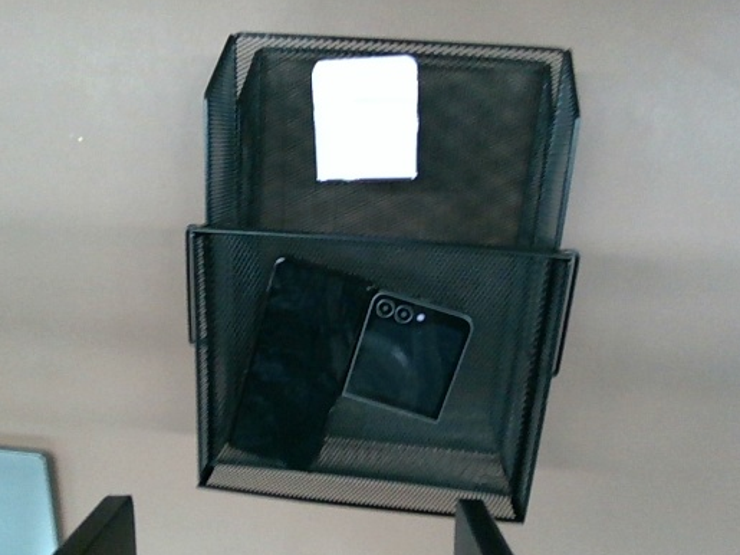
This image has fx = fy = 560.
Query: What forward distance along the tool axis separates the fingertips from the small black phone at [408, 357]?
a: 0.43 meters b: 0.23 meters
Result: b: 0.23 meters
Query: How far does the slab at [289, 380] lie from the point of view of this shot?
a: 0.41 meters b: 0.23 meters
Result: a: 0.41 meters
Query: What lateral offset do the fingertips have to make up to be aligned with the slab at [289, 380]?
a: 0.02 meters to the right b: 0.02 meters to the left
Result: b: 0.02 meters to the left
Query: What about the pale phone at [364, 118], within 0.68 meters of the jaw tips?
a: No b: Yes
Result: b: Yes
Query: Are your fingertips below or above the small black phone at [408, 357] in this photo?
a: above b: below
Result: b: below
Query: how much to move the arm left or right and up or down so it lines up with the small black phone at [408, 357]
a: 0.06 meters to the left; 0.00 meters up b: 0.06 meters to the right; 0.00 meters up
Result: b: 0.06 meters to the right; 0.00 meters up
